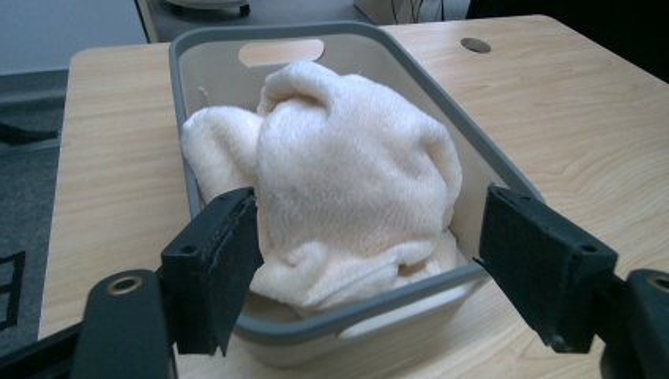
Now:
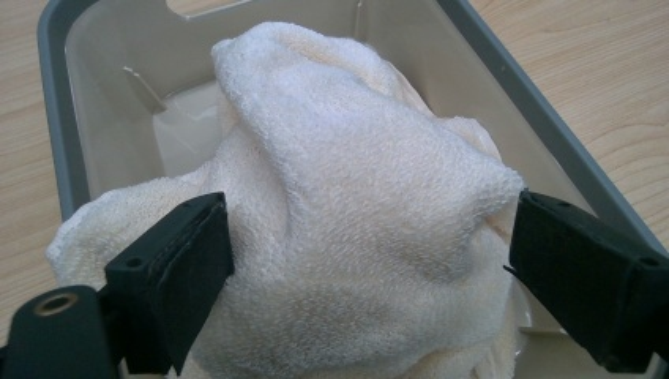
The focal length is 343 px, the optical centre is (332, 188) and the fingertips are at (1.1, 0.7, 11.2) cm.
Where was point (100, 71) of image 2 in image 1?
[188, 83]
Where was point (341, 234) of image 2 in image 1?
[353, 118]
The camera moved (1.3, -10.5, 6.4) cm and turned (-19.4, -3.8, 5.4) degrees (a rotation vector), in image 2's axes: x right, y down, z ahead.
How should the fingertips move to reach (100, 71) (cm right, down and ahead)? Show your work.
In image 1: (188, 83)
Lens distortion: small
With the camera's turn undone = (188, 83) rotated by (19.4, 3.8, -5.4) degrees = (175, -43)
Disparity in y = -43 - 71 = -114 px
Pixels from centre = -43 - 188 = -231 px
Depth = (focal length * move down - pixels from centre * move ahead) / disparity = (343 * (-10.5) - (-231) * 6.4) / (-114) = (-3601.5 - (-1478.4)) / (-114) = -2123.1 / (-114) = 18.6 cm
Right of the camera: about -12.8 cm
Down from the camera: about -6.4 cm
Offset = (right, down, depth) - fingertips = (-12.8, -6.4, 18.6) - (1.1, 0.7, 11.2) = (-13.9, -7.1, 7.4) cm
Would the fingertips close on that exact spot? no
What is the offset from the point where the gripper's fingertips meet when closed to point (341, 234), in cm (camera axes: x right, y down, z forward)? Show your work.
In image 1: (353, 118)
Lens distortion: small
With the camera's turn undone = (353, 118) rotated by (19.4, 3.8, -5.4) degrees = (367, -22)
Disparity in y = -22 - 234 = -256 px
Pixels from centre = -22 - 188 = -210 px
Depth = (focal length * move down - pixels from centre * move ahead) / disparity = (343 * (-10.5) - (-210) * 6.4) / (-256) = (-3601.5 - (-1344)) / (-256) = -2257.5 / (-256) = 8.8 cm
Right of the camera = (x - centre x) * depth / focal length = (341 - 332) * 8.8 / 343 = 0.2 cm
Down from the camera = (y - centre y) * depth / focal length = (234 - 188) * 8.8 / 343 = 1.2 cm
Offset = (right, down, depth) - fingertips = (0.2, 1.2, 8.8) - (1.1, 0.7, 11.2) = (-0.9, 0.5, -2.4) cm
Would the fingertips close on that exact spot? yes
